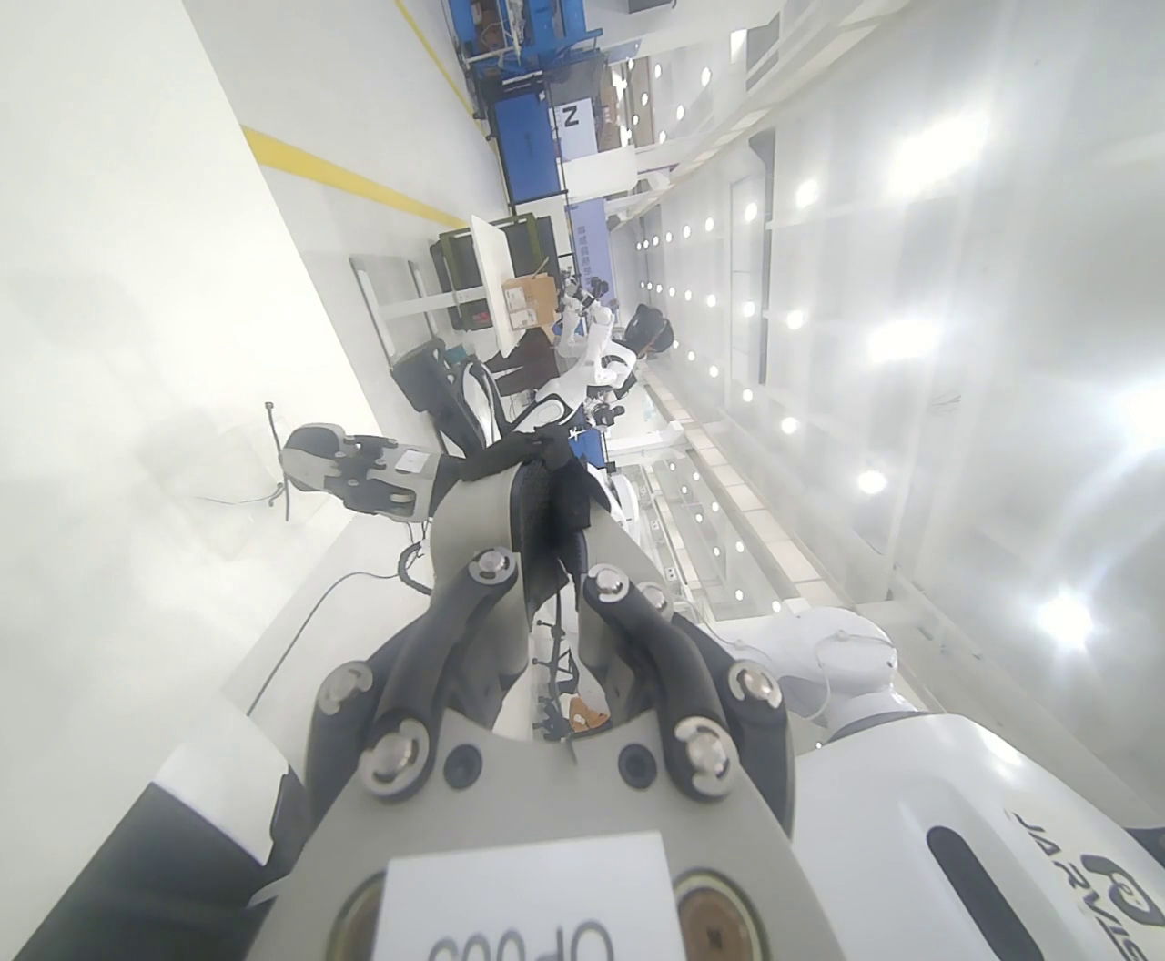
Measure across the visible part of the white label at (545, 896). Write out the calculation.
Actual span ≈ 3.3 cm
Opposite edges: (384, 896), (673, 896)
Apparent span = 673 − 384 = 289 px
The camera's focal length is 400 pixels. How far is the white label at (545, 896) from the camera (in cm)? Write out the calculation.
Depth = focal length × actual span / apparent span = 400 × 3.3 / 289 = 4.6 cm
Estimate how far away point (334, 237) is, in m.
1.75
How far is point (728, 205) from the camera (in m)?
6.07
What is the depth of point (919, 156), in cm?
348.8
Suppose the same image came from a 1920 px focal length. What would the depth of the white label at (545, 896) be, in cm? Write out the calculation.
Depth = focal length × actual span / apparent span = 1920 × 3.3 / 289 = 21.9 cm
